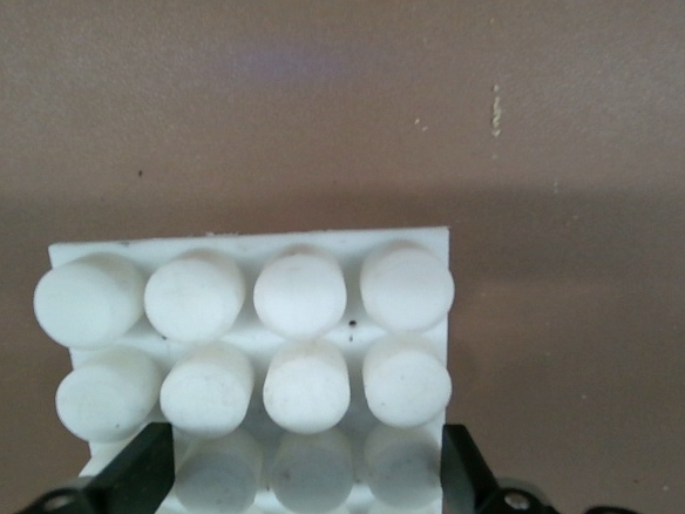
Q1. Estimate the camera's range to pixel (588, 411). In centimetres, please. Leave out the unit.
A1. 16.8

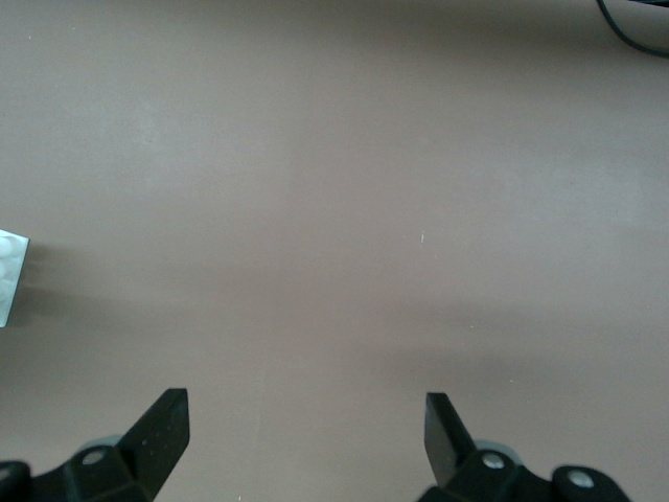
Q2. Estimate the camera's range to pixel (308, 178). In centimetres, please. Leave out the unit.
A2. 54.3

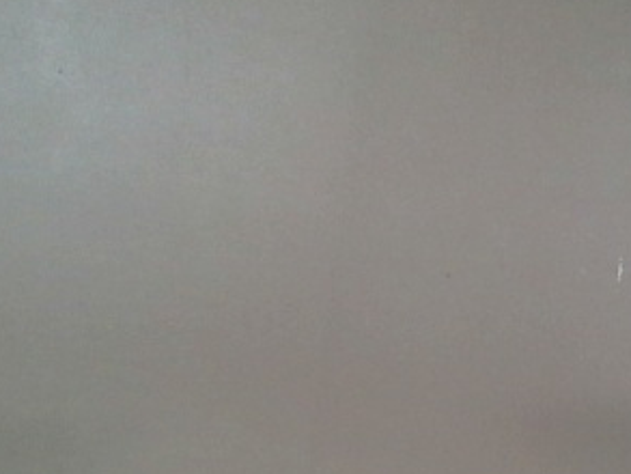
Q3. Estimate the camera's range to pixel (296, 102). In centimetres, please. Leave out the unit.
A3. 55.4

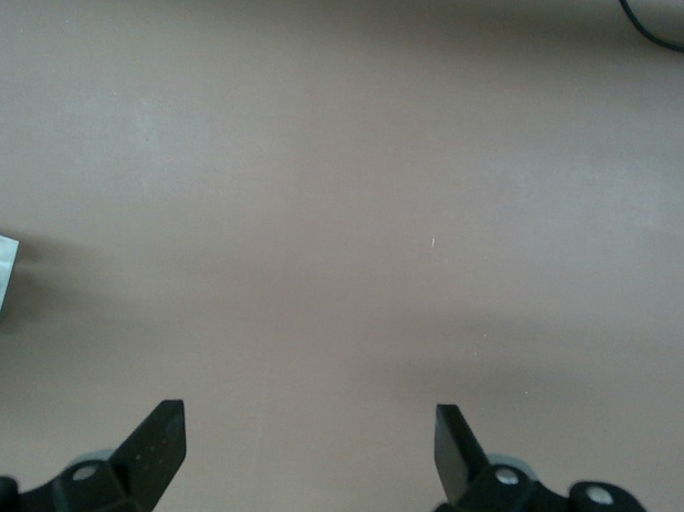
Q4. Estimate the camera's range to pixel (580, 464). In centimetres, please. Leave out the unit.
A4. 58.8

